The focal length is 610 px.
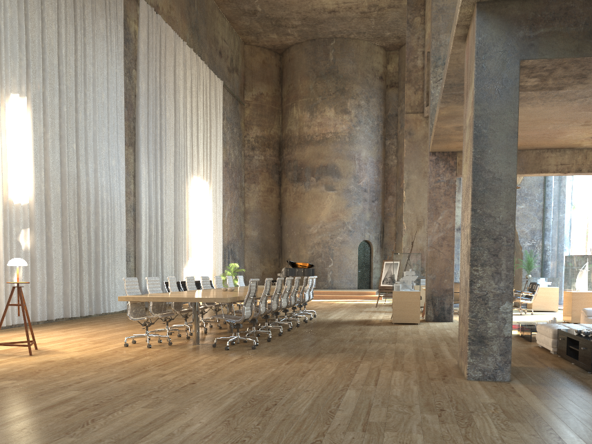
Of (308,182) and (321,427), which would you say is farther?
(308,182)

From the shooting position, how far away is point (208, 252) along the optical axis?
22.9m

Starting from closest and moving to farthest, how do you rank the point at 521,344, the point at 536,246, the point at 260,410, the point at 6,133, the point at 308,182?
the point at 260,410, the point at 521,344, the point at 6,133, the point at 536,246, the point at 308,182

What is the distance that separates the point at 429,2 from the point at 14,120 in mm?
14273

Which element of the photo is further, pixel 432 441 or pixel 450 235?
pixel 450 235

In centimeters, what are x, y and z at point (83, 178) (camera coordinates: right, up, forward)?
(-487, 96, 1429)

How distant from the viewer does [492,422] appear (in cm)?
435

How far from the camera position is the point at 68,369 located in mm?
6734

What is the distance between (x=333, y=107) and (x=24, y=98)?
1766 centimetres

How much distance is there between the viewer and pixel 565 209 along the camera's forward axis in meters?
28.6

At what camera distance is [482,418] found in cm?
448

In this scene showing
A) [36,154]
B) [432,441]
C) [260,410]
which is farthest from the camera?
[36,154]

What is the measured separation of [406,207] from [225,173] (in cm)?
856

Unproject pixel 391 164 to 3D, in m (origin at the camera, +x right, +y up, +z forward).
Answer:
(4.56, 2.70, 29.54)

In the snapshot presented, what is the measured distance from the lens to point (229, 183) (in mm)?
26518

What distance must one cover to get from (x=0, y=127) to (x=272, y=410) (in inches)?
355

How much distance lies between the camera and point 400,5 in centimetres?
2516

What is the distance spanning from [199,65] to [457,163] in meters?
11.8

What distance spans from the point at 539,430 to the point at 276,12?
24.1 metres

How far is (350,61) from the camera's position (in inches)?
1121

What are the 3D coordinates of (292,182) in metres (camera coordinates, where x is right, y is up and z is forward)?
(-0.17, 1.81, 29.00)

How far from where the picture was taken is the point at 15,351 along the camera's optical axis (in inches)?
327

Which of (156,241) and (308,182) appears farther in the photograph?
(308,182)
